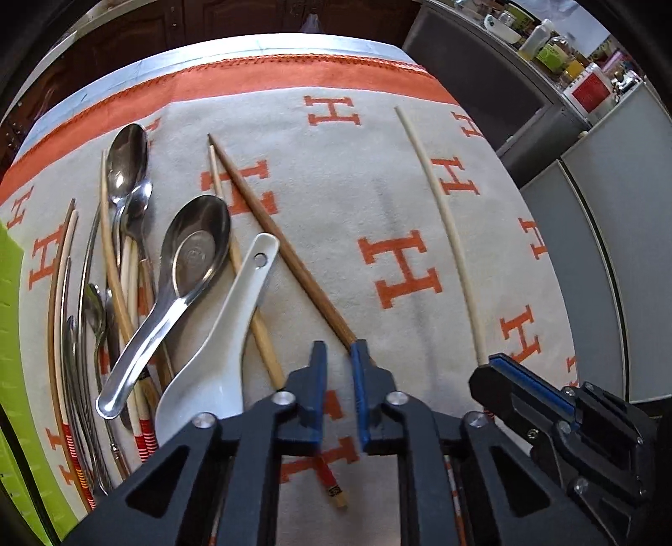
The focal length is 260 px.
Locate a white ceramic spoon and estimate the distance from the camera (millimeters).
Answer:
(219,361), 111 millimeters

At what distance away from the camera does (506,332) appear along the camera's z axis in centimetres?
16.1

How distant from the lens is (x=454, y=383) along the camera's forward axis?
141 mm

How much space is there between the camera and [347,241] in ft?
0.500

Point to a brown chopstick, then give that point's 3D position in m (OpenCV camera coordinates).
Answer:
[295,263], at (-0.021, -0.012, 0.139)

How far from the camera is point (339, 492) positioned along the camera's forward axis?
10.7cm

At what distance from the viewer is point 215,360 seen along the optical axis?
111 mm

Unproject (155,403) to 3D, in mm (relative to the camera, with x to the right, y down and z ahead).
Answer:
(-94, 62, 101)

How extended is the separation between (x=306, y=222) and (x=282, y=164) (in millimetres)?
50

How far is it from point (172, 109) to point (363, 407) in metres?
0.258

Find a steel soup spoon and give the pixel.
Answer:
[185,277]

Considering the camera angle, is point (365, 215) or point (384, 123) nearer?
point (365, 215)

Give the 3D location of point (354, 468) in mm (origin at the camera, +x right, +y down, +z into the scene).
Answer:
(11, 100, 115)

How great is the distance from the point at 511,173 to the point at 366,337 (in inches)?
24.48

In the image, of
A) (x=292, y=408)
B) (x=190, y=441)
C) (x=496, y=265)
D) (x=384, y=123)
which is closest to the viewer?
(x=190, y=441)

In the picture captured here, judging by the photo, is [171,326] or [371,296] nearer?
[171,326]

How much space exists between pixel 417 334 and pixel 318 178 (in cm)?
11.8

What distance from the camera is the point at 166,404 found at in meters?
0.092

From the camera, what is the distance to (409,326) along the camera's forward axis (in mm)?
145

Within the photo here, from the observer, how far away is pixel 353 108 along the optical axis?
7.65 inches
